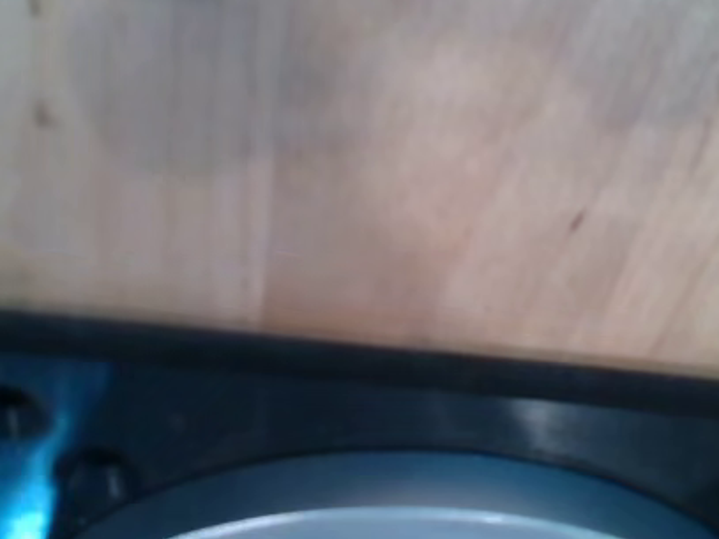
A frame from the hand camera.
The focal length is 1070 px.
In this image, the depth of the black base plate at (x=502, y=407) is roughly 13.7 centimeters.
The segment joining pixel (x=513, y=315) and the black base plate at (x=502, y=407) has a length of 1.3 centimeters.
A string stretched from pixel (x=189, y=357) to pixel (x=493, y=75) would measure 5.3 centimeters.
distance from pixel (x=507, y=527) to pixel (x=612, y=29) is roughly 6.7 centimeters
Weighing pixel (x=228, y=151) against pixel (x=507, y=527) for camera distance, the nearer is pixel (x=228, y=151).
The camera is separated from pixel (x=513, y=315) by 13.2 centimeters.
